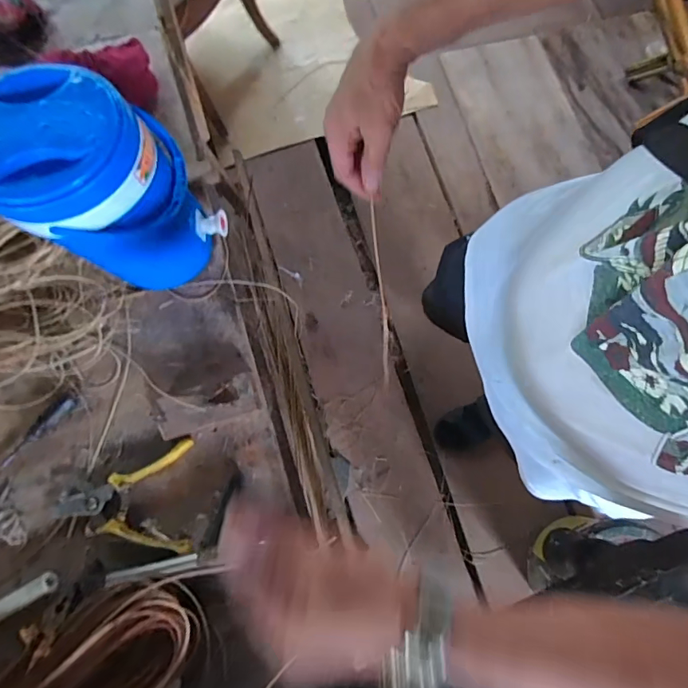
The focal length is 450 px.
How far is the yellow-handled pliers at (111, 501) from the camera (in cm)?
57.9
